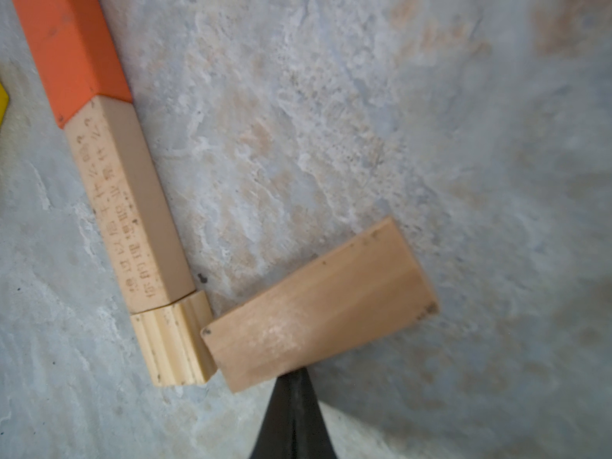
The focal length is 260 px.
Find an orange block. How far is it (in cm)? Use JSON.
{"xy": [66, 30], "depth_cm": 9.3}
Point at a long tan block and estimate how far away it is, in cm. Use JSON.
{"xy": [104, 131], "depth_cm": 9.4}
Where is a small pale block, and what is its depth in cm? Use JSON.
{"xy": [177, 355], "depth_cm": 10.0}
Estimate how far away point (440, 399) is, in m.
0.08
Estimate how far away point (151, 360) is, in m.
0.11
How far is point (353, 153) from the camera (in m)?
0.08
